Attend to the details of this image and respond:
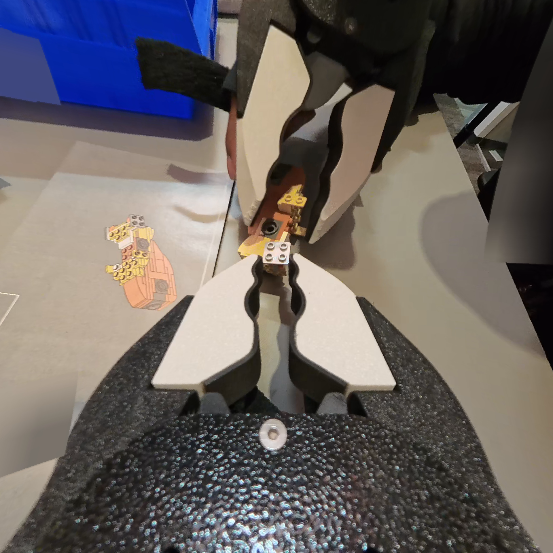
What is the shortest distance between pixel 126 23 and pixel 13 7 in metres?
0.066

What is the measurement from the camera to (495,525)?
4.1 centimetres

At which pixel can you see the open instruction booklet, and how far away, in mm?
[90, 269], 148 mm

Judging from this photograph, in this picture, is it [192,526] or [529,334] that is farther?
[529,334]

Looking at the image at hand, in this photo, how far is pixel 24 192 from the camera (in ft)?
0.535

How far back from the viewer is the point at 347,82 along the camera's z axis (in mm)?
145

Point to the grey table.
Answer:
[389, 269]

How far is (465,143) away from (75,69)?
2481 mm

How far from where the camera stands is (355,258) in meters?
0.194

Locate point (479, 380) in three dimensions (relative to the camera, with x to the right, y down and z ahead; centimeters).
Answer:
(14.8, 7.6, 16.9)

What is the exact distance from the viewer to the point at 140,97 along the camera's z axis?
0.658 feet

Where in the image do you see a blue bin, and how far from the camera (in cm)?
[104, 60], 17.4 cm

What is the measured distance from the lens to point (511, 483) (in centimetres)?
14.5

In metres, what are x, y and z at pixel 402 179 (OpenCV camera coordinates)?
(0.133, -0.103, 0.246)

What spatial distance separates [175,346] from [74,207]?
161 millimetres

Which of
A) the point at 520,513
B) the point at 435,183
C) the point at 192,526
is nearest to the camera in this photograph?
the point at 192,526

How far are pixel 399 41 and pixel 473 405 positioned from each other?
0.224 metres

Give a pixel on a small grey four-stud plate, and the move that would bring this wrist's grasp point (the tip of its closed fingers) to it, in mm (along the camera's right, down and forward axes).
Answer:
[276, 253], offset (1, -4, -1)

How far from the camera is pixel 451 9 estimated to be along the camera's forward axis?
0.221m

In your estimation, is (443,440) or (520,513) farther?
(520,513)

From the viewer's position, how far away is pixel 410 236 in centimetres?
21.5
